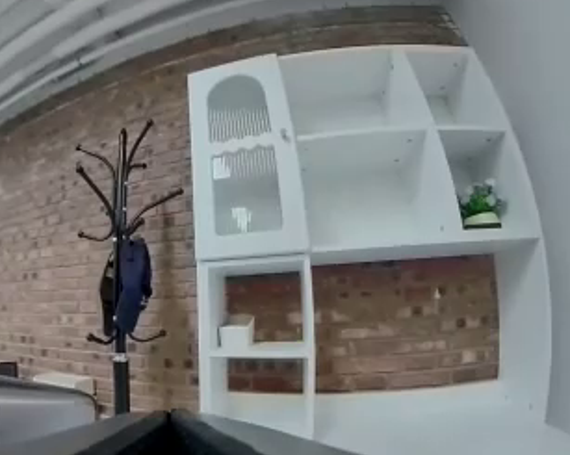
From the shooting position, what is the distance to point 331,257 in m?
0.856

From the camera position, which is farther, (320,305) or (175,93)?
(175,93)

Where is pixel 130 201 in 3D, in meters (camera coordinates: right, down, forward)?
(-0.680, -0.138, 1.148)

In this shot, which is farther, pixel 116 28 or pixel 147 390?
pixel 116 28

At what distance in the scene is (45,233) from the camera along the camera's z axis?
1.120 metres

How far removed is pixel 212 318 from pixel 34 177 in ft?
4.770

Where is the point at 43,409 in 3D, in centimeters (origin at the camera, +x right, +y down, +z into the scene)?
(-9.8, 7.9, 7.4)

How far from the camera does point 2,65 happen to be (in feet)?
3.269

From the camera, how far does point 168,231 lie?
110.7 cm

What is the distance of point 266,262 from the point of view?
754 mm

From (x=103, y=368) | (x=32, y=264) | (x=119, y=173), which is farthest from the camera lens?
(x=32, y=264)

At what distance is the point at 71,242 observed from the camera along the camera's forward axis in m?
1.101

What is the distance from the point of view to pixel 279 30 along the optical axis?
4.539ft

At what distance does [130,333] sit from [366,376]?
0.820 meters

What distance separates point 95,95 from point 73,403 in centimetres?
180.8

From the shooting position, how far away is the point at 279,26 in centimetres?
139.2

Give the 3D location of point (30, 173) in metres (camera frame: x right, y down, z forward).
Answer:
(-1.467, -0.399, 1.226)

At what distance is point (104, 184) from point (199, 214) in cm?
76.3

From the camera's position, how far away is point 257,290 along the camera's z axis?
3.384 ft

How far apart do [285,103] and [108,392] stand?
1320 mm

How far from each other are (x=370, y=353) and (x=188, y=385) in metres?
0.686

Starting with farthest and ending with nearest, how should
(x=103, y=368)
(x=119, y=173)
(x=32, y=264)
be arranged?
(x=32, y=264)
(x=103, y=368)
(x=119, y=173)
